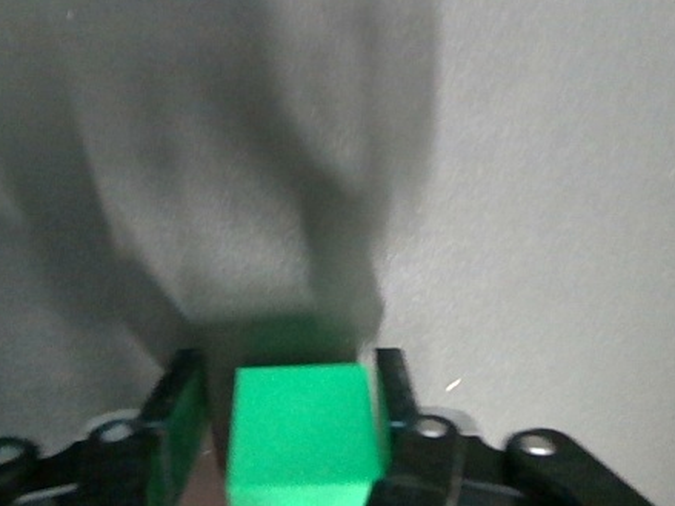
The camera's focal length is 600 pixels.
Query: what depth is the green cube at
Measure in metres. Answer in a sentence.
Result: That's 0.126 meters.
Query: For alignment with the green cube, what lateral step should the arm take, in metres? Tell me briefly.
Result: 0.005 meters right to line up with the green cube.
